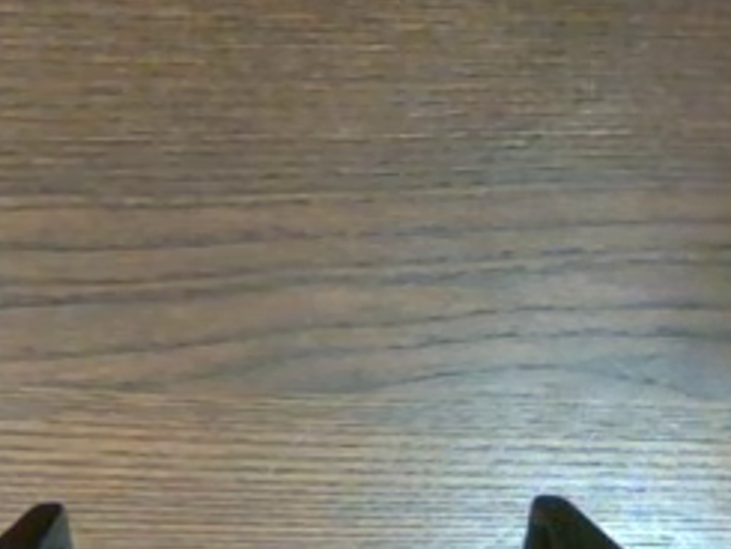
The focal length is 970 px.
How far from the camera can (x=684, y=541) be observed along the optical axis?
8.15 inches

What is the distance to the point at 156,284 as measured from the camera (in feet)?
0.55

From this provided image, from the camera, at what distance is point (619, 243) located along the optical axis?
18.2cm

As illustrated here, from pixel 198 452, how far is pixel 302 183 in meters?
0.05

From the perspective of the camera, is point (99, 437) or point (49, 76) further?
point (99, 437)

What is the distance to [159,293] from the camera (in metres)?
0.17

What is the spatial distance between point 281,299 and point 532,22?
6.5 cm

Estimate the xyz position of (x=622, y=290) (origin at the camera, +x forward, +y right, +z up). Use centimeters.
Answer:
(18.5, 4.8, -0.3)

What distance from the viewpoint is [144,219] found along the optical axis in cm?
16.4

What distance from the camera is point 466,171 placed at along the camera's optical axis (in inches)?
6.77

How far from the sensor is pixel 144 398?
0.575ft

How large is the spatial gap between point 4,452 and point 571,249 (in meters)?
0.11

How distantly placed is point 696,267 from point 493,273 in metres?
0.04

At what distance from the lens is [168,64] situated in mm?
156

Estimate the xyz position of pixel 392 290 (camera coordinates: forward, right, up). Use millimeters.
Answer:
(177, 5, -3)

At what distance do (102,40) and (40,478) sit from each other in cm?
8.1

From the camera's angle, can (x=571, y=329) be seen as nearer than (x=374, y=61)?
No

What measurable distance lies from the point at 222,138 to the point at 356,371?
5.0cm

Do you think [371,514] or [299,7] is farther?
[371,514]

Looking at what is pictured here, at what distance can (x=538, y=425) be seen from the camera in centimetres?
19.2

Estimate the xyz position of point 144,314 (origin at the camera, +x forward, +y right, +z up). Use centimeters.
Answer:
(17.0, -3.9, -0.7)
